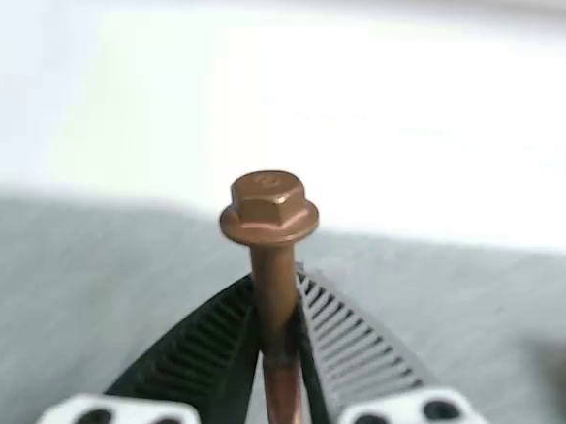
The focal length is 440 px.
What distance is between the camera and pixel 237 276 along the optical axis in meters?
0.39

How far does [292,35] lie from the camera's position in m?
0.40

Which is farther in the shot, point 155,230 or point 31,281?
point 155,230

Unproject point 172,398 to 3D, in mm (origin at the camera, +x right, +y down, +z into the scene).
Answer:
(-21, 35, 83)

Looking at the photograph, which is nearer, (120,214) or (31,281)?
(31,281)

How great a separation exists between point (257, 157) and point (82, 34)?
19.2cm

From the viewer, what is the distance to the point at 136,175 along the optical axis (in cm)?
45.3

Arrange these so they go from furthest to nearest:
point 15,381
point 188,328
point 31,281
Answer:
point 31,281
point 15,381
point 188,328

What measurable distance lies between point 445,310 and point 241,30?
30.9 cm

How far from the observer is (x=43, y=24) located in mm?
398

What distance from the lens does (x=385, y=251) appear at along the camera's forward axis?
46.7 cm

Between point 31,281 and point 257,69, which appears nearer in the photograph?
point 31,281

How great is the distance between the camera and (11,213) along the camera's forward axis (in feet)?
1.44

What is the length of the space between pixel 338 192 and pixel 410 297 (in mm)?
131

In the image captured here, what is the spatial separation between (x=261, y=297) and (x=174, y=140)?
0.35 metres

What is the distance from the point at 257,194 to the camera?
99mm

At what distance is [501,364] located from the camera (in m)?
0.33

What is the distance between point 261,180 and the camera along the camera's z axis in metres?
0.11

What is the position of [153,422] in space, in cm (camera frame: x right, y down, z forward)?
(-2.1, 3.5, 7.3)

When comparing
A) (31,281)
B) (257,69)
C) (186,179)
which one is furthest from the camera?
(186,179)

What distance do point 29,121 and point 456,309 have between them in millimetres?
441

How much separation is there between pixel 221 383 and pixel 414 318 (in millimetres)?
311

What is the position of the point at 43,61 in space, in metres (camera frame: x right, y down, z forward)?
(-0.222, -0.139, 0.411)
